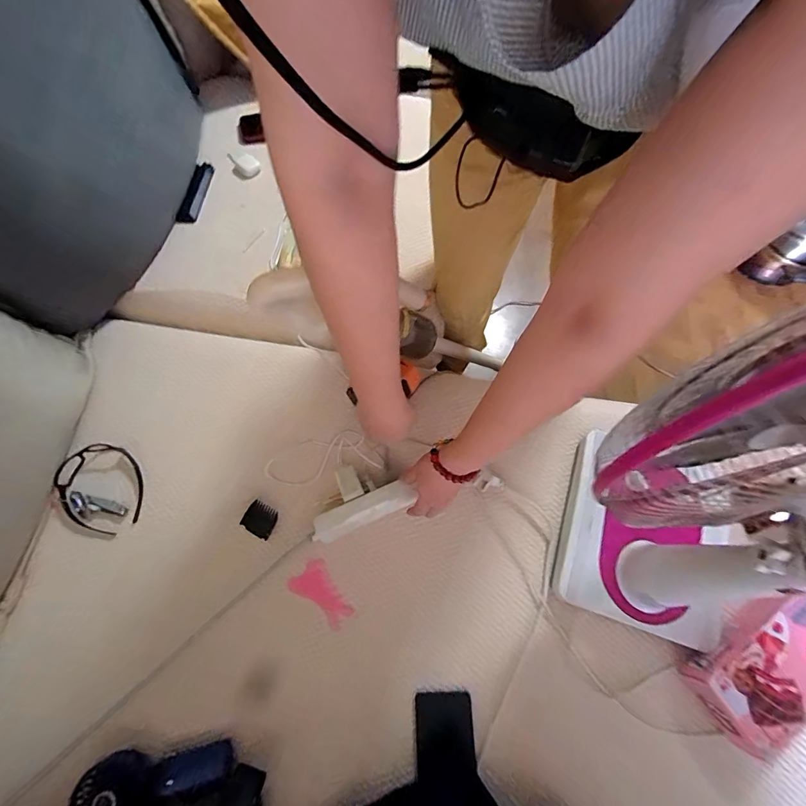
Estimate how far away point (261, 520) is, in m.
0.623
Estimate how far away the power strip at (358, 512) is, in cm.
63.4
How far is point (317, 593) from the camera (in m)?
0.607
